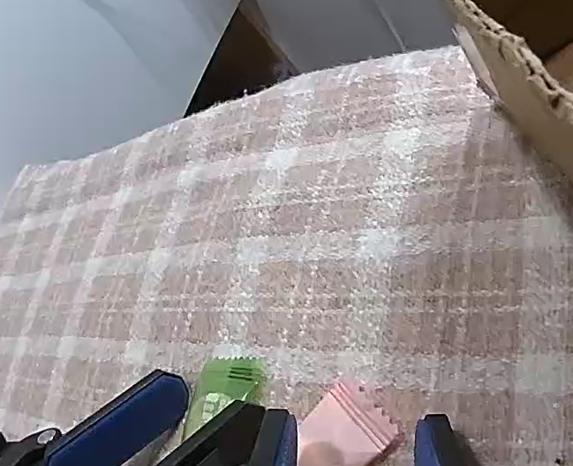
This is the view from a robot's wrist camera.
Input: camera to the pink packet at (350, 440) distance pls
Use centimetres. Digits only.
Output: 12.8
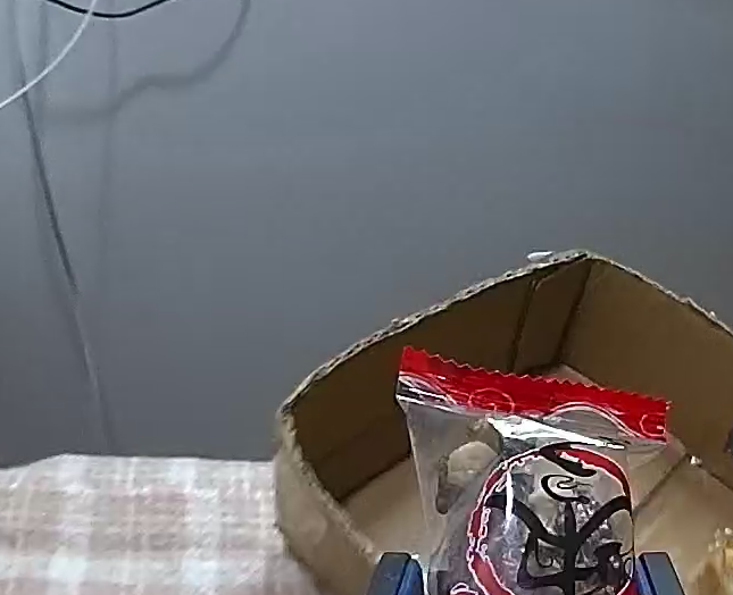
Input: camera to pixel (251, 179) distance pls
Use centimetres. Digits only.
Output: 61.4
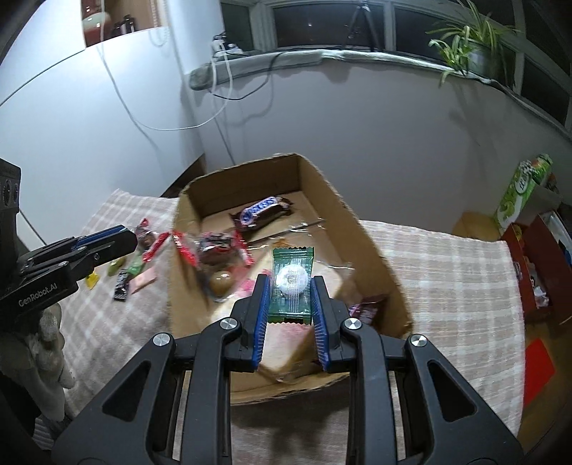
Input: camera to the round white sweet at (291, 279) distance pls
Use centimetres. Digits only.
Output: 12.4
